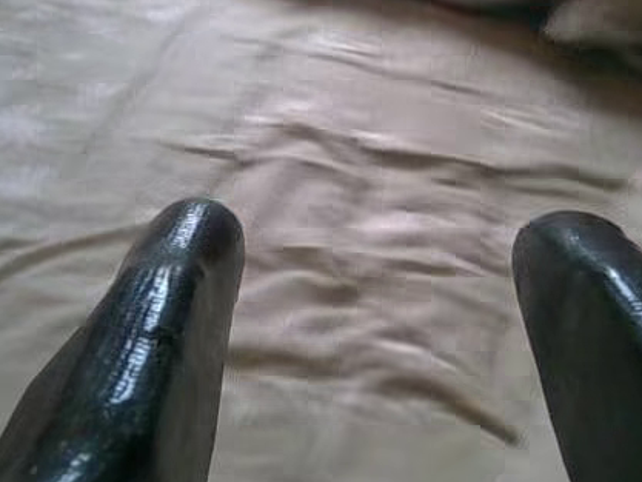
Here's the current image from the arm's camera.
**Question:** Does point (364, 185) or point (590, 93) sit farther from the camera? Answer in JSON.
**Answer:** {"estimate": "point (590, 93)"}

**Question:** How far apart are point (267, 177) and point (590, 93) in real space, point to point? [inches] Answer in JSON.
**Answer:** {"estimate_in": 20.5}

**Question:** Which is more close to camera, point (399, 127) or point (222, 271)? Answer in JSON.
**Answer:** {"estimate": "point (222, 271)"}

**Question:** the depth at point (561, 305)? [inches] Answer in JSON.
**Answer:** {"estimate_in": 3.4}

